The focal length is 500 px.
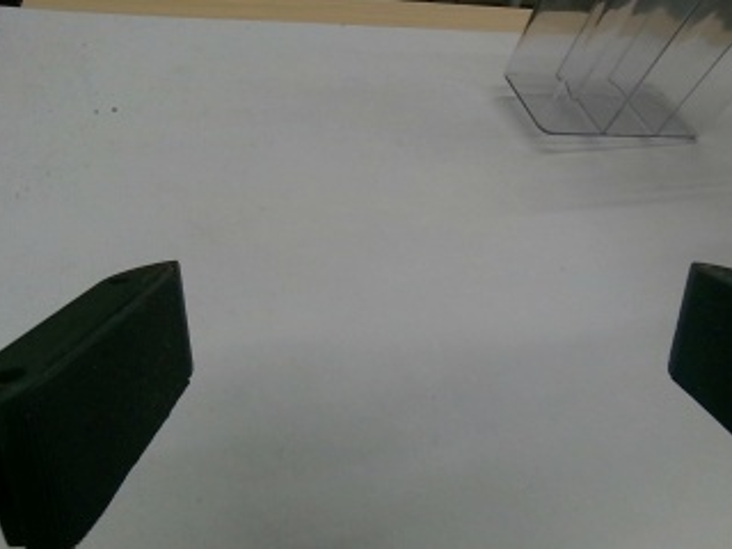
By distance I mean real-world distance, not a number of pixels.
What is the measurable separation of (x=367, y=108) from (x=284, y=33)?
92 millimetres

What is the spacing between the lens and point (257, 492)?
0.146 meters

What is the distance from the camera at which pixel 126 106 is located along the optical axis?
0.826ft

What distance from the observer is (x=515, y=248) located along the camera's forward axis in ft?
0.731

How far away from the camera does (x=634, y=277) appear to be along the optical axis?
220 millimetres

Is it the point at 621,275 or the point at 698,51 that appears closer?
the point at 621,275

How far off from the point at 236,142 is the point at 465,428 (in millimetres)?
171

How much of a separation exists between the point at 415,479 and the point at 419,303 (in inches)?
2.68

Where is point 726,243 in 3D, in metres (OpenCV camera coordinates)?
(0.187, -0.016, 0.244)

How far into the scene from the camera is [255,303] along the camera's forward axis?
188 millimetres

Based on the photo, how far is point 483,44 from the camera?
354mm

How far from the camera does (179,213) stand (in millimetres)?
211

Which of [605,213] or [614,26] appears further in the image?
[614,26]

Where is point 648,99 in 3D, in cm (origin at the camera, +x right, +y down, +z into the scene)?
(17.8, -11.0, 30.0)

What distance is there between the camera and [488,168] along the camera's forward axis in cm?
25.8

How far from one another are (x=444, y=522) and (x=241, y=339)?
9.0cm

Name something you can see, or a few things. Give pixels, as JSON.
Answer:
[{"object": "clear plastic organizer", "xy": [648, 69]}]

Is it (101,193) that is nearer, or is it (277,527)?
(277,527)
